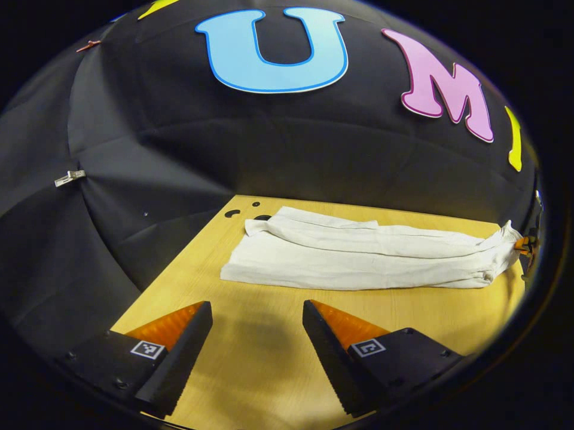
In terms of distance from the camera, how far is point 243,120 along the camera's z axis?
0.370 meters

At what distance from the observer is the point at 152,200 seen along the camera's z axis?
48.0cm

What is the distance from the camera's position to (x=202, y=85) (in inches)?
11.69

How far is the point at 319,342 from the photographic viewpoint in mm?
103

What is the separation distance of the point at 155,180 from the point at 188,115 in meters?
0.246

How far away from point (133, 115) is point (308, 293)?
645 millimetres

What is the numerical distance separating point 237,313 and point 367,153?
0.444 meters

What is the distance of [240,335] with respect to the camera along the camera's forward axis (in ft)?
0.688

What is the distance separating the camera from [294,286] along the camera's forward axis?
296 millimetres

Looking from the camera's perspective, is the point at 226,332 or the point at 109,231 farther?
the point at 109,231

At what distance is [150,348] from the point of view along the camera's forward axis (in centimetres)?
5.4

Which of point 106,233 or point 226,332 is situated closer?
point 226,332

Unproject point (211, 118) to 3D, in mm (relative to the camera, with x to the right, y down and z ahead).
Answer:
(-163, -257, 366)

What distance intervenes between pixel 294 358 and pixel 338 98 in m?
0.495

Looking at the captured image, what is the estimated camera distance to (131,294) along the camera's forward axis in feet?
1.488

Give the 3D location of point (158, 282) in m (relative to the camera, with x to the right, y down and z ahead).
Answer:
(-0.231, 0.143, 0.272)

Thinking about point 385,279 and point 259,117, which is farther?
point 259,117
